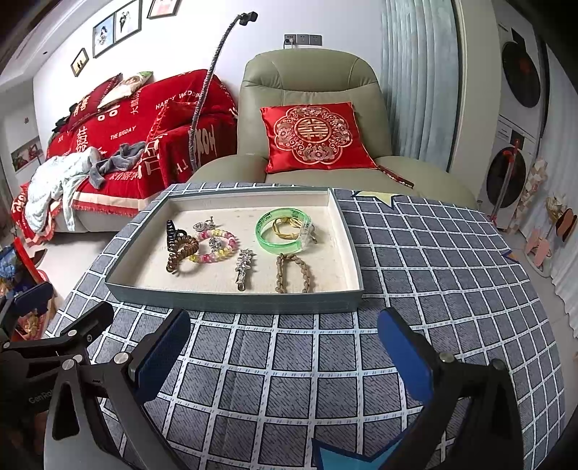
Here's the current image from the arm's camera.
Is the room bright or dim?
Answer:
Bright
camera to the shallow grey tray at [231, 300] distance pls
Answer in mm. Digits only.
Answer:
198
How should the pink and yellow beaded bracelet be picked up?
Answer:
Grip it gently and lift slowly so the beads aren't pulled or strained.
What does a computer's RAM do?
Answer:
Temporarily holds data in use
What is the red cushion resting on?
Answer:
The olive-green armchair
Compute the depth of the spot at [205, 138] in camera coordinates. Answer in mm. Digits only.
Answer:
994
